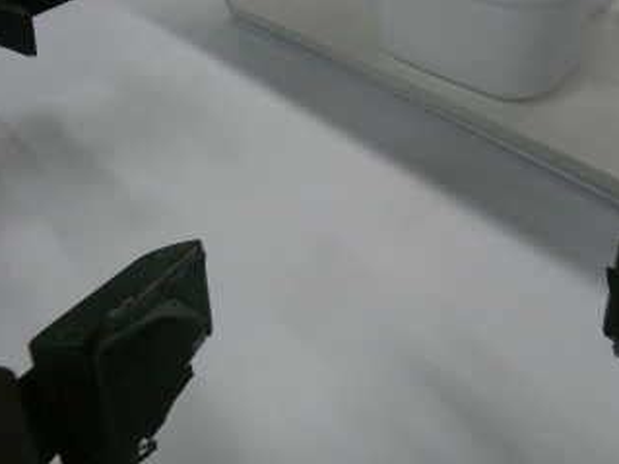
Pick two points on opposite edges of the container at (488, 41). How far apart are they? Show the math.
Real size ≈ 10.8 cm
Edges: (387, 48), (583, 48)
Size in the image = 583 − 387 = 196 px
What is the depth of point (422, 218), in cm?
20.9
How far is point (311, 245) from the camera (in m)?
0.207
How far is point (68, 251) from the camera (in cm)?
22.1
